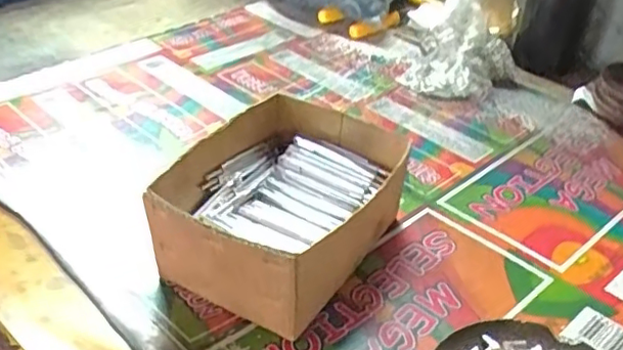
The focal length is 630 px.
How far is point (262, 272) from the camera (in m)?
0.39
